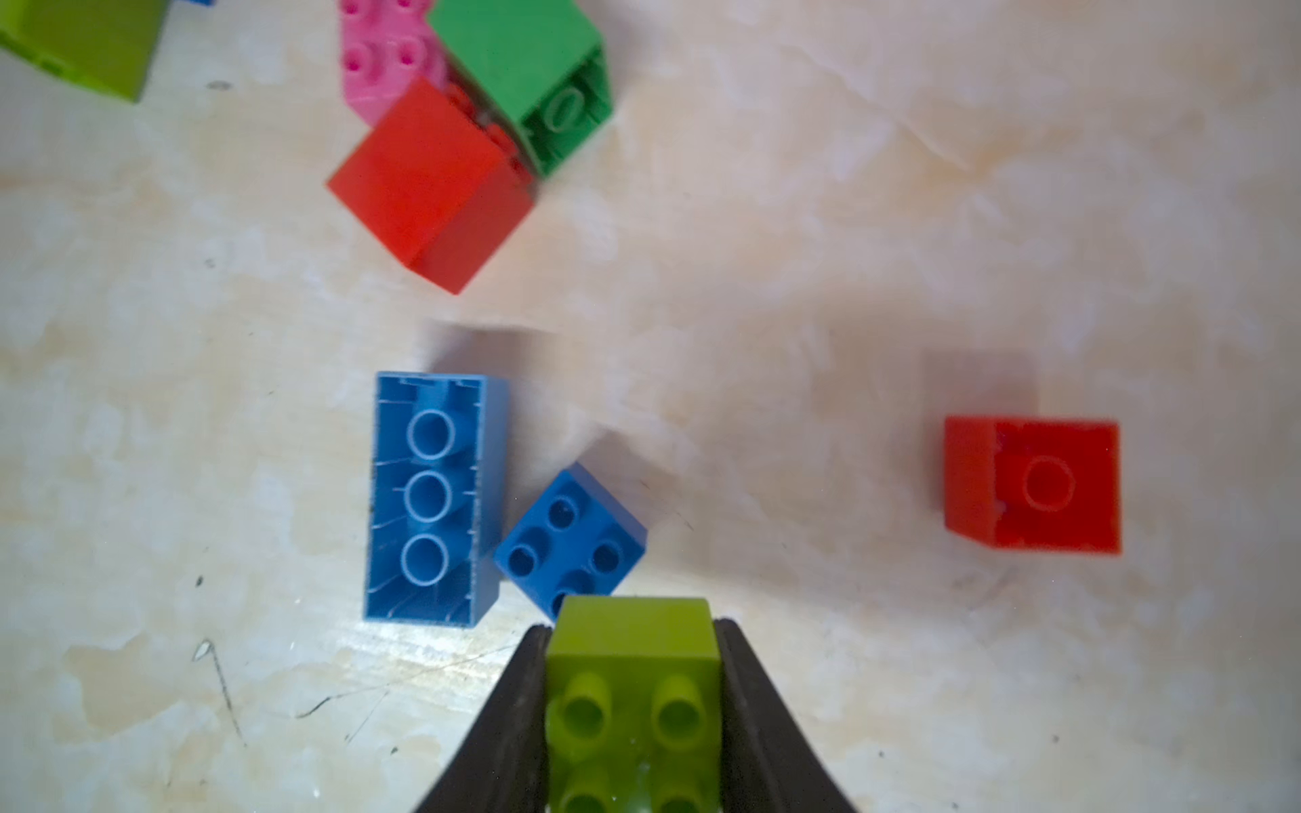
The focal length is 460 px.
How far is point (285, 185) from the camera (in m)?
0.16
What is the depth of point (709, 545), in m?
0.14
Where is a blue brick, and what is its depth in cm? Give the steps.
Pixel: (440, 416)
Opposite edges: (372, 495), (501, 502)
Span in pixels = sqrt((501 - 372)^2 + (502 - 495)^2) = 129 px
Actual span: about 3.5 cm
Distance = focal length * actual span / span in pixels = 460 * 3.5 / 129 = 12.5 cm
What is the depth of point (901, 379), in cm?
14.2
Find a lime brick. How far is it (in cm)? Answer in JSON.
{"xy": [634, 667], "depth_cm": 8.0}
